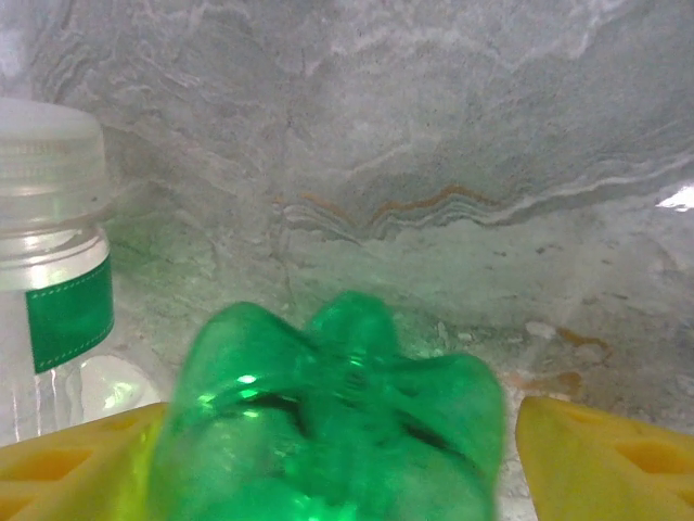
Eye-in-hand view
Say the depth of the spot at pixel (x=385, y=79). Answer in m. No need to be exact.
Around 0.08 meters.
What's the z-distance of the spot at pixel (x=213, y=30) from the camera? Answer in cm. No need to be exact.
Its depth is about 9 centimeters.
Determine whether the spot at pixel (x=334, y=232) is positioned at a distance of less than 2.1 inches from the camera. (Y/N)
N
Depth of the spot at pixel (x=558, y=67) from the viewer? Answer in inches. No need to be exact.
Its depth is about 3 inches.
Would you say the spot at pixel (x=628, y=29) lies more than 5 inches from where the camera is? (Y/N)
N
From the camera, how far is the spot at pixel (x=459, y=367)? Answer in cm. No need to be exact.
Its depth is about 9 centimeters.
